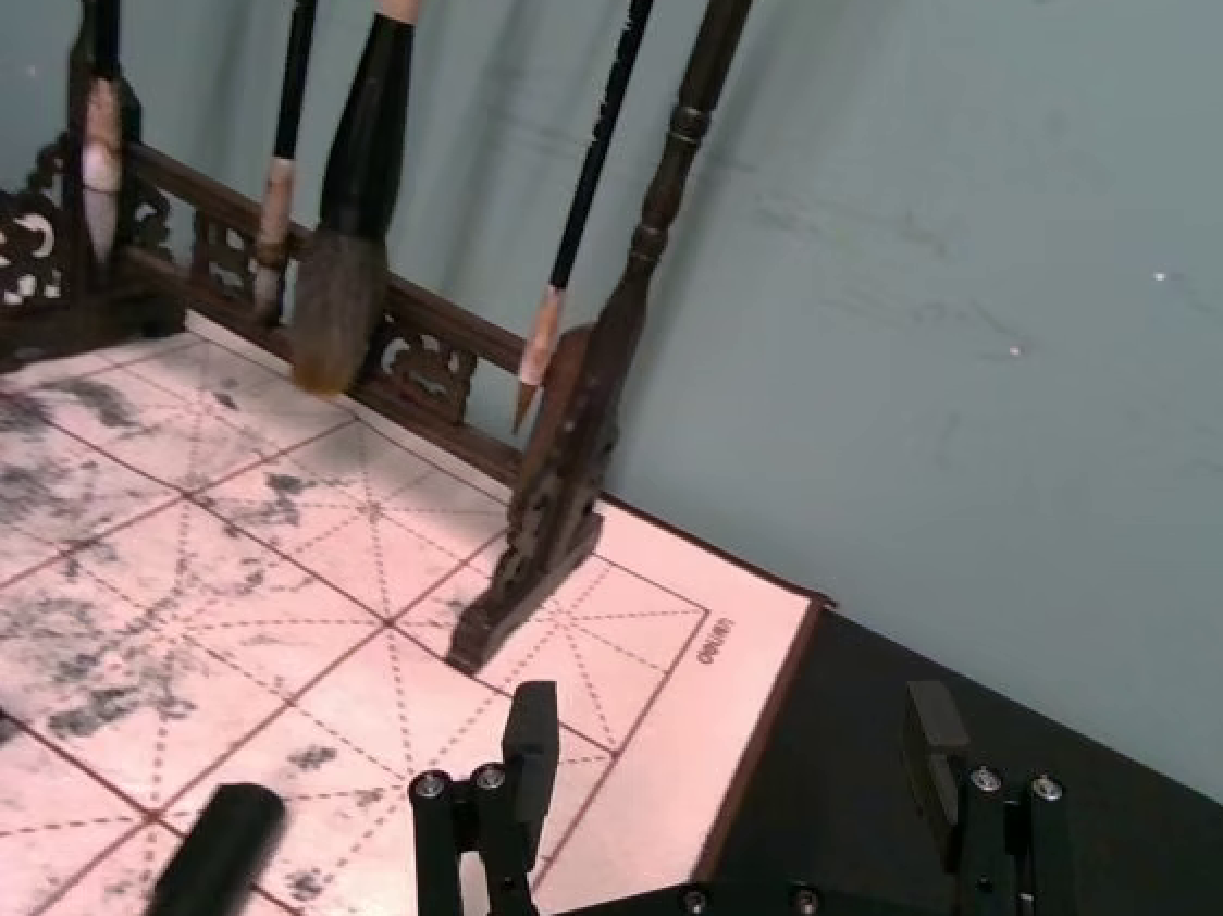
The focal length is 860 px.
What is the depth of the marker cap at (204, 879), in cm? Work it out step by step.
Real size: about 2.1 cm
Opposite edges: (171, 862), (247, 903)
Apparent size = sqrt((247 - 171)^2 + (903 - 862)^2) = 86 px
Distance = focal length * real size / apparent size = 860 * 2.1 / 86 = 21.0 cm
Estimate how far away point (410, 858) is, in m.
0.25
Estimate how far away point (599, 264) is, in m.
0.42
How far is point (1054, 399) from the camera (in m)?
0.38
